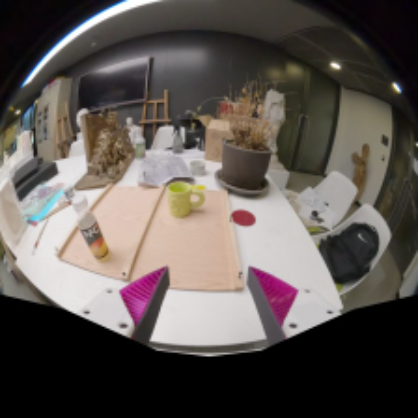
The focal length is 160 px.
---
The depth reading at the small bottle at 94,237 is 32.0 cm.
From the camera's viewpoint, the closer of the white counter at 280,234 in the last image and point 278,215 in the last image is the white counter at 280,234 in the last image.
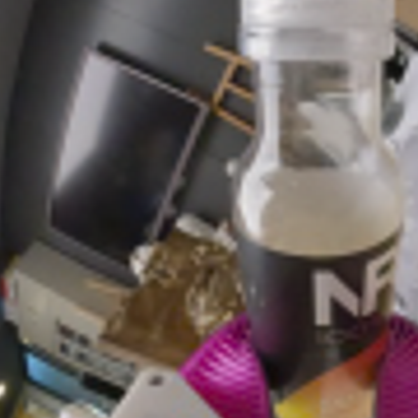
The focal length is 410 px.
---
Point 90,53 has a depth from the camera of 241.8 cm.
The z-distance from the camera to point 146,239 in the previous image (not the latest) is 45.5 cm.
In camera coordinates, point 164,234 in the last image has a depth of 306.6 cm.
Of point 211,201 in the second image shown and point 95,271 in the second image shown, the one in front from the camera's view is point 211,201 in the second image shown.
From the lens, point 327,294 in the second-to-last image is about 32.1 cm away.
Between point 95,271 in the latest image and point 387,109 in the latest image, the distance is 313.0 cm.
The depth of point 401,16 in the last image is 55.6 cm.
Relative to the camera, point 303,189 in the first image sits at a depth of 268.5 cm.
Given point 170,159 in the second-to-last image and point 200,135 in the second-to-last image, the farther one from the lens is point 200,135 in the second-to-last image.
